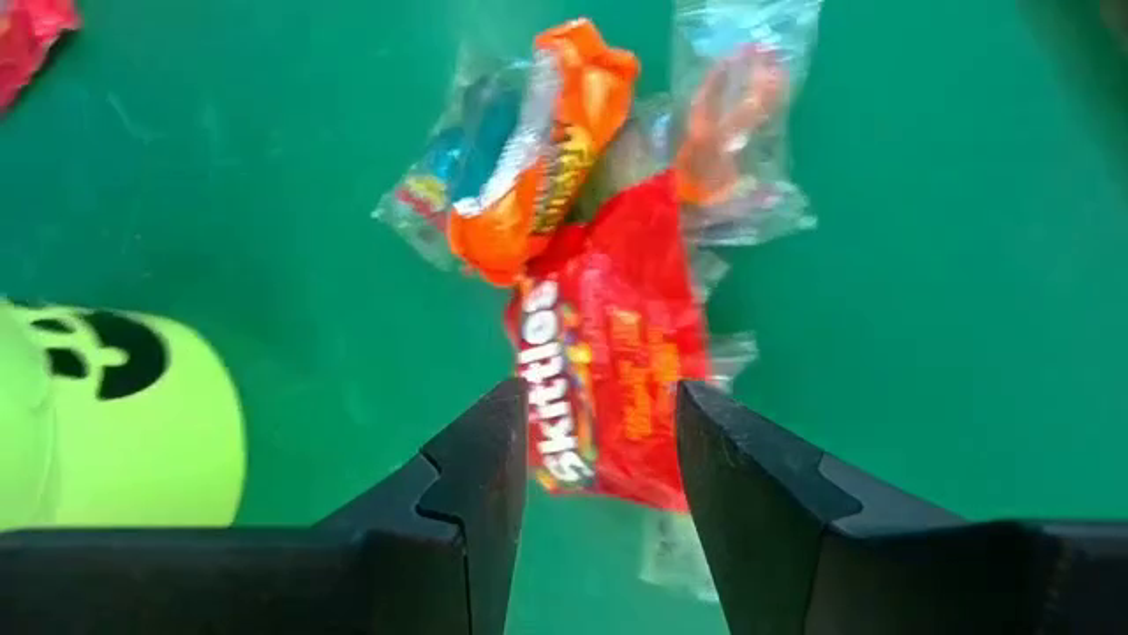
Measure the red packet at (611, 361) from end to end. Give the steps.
Physical span ≈ 7.6 cm
Edge pixels: (588, 226), (636, 502)
Apparent span = √((636 - 588)² + (502 - 226)²) = 280 px
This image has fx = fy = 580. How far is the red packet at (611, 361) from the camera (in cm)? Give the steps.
Depth = focal length × physical span / apparent span = 580 × 7.6 / 280 = 15.7 cm
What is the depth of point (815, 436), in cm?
15.6
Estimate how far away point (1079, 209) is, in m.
0.138
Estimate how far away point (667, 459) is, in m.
0.142
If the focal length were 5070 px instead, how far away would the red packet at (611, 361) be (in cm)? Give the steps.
Depth = focal length × physical span / apparent span = 5070 × 7.6 / 280 = 137.6 cm
